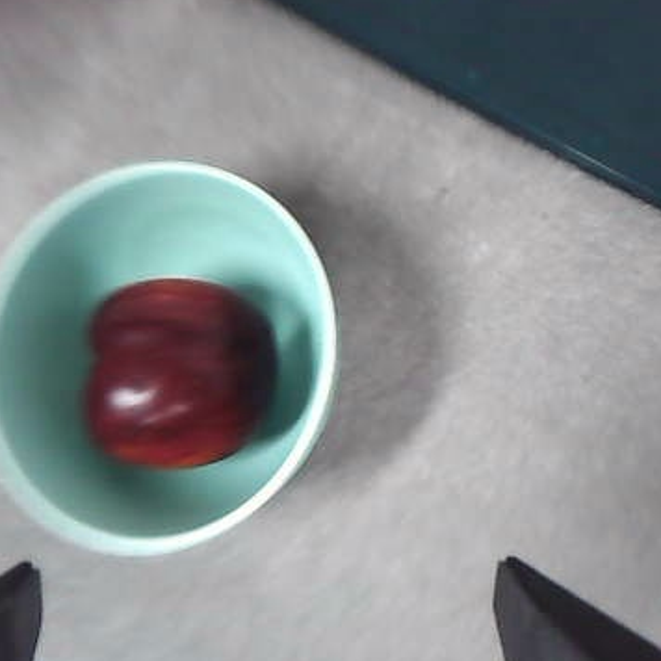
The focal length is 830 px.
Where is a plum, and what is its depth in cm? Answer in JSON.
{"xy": [177, 370], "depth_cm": 25.7}
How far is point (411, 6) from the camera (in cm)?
30.2
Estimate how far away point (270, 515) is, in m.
0.294
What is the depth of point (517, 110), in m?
0.282
